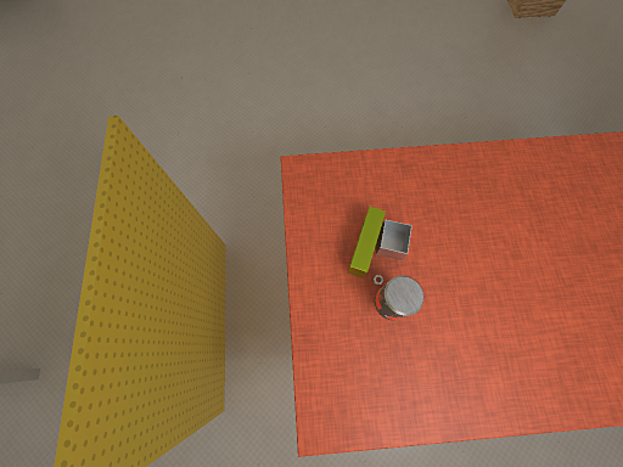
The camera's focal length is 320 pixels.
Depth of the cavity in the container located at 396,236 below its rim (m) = 0.050
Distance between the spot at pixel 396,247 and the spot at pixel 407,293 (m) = 0.164
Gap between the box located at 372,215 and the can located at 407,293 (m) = 0.041
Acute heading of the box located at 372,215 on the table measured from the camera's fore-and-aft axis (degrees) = 20
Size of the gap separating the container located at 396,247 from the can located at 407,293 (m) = 0.061
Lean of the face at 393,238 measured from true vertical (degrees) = 89
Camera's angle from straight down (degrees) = 20
